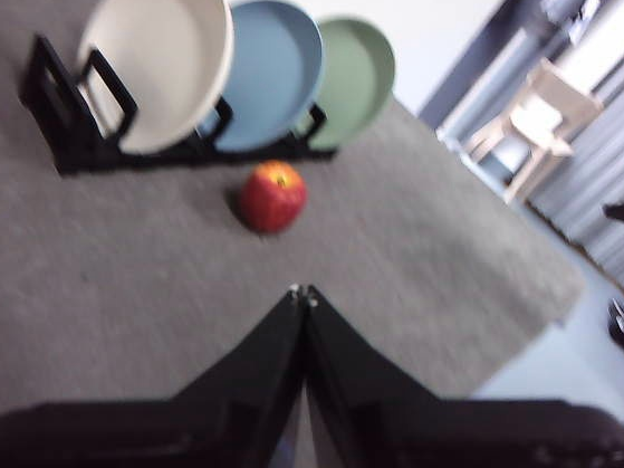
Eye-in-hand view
Query: How far off is the plate rack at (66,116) from the hand's fingertips, in inches? Return JSON.
Result: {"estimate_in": 17.0}
Query: How far am I from the apple, measured at the fingertips, in inches? Return JSON.
Result: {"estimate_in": 15.0}
